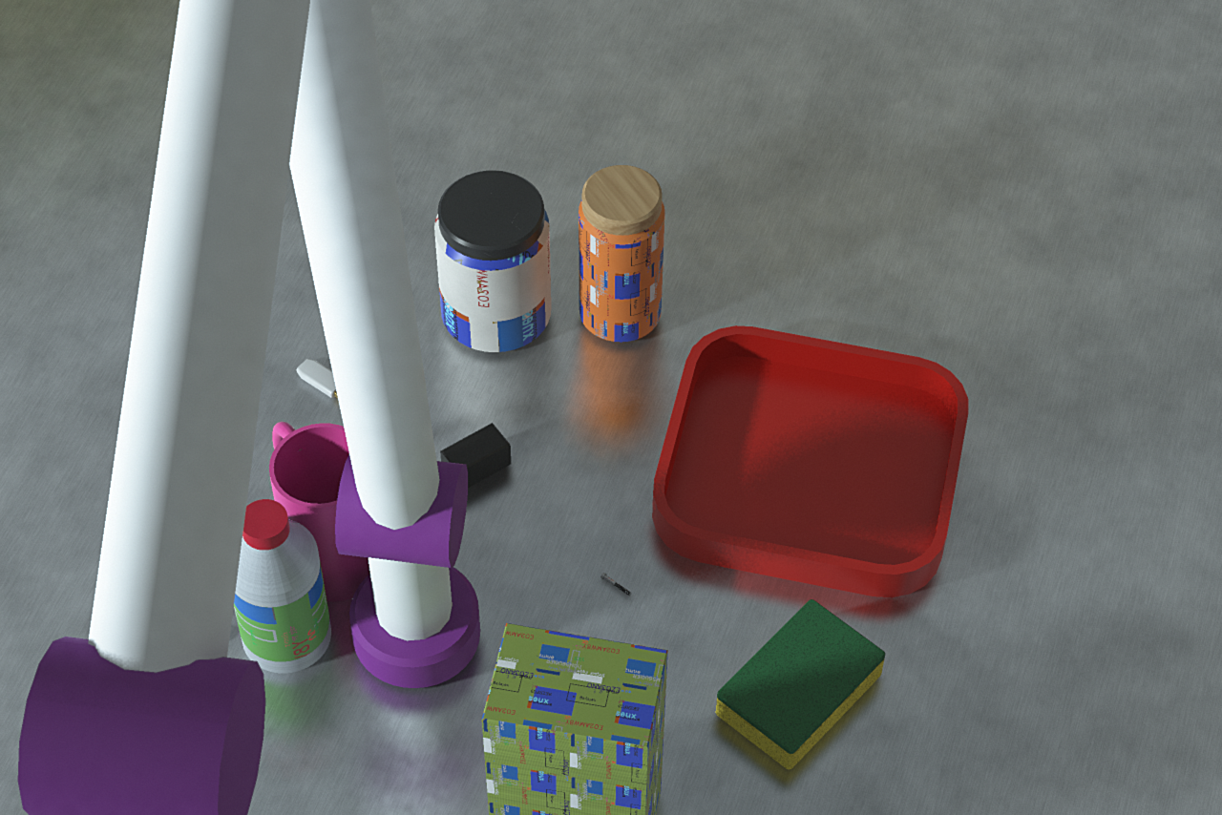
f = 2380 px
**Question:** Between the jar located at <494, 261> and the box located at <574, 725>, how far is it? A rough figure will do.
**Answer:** 0.4 m

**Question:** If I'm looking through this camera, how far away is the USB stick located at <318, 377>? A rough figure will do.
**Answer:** 1.7 m

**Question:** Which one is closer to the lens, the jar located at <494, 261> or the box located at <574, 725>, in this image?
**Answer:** the box

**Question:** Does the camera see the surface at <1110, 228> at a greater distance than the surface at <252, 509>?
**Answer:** yes

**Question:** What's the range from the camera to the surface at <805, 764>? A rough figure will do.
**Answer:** 1.5 m

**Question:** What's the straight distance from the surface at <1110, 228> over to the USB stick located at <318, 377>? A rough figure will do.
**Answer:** 0.6 m

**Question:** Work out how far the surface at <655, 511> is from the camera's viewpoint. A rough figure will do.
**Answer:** 1.6 m

